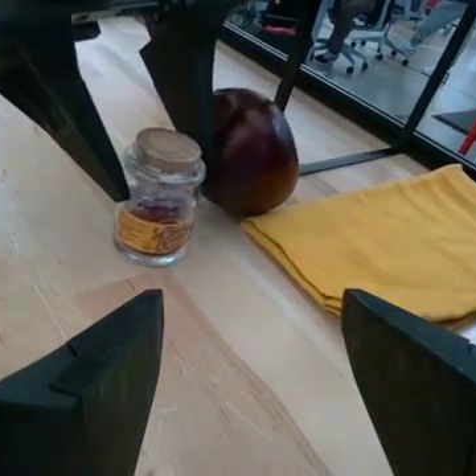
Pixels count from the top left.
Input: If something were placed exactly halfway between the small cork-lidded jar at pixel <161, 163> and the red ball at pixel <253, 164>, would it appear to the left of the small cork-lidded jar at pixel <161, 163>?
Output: no
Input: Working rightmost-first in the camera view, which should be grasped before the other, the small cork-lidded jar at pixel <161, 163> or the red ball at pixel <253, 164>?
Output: the red ball
